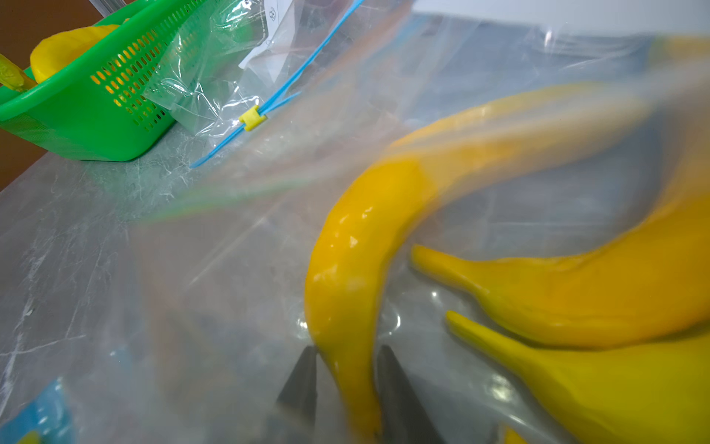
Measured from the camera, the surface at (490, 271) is 10cm away.
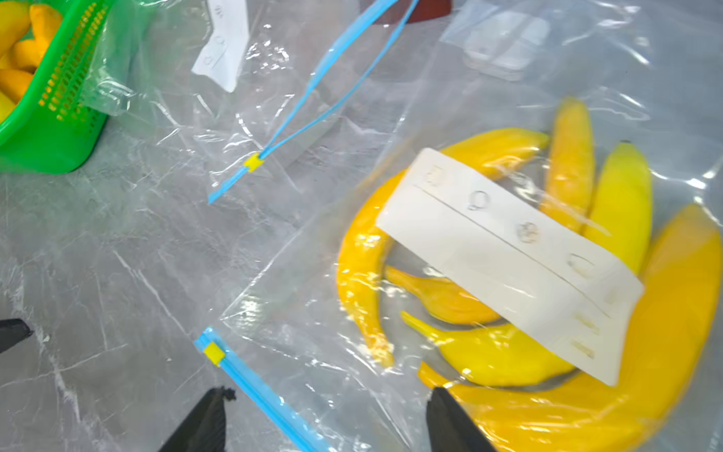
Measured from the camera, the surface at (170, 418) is 26cm away.
